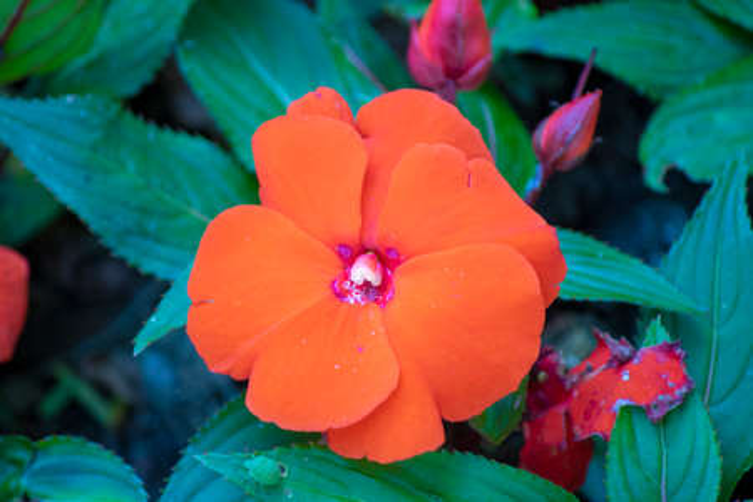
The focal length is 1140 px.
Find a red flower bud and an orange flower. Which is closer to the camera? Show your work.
Red flower bud: pixel (568, 134), depth: about 20.7 cm
Orange flower: pixel (375, 276), depth: about 18.2 cm
Depths: 18.2 < 20.7
Closer: orange flower
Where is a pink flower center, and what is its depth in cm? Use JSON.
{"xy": [365, 276], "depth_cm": 18.1}
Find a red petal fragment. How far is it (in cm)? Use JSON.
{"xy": [630, 389], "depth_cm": 19.5}
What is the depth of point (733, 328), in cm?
21.1
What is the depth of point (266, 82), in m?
0.26
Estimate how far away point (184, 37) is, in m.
0.26
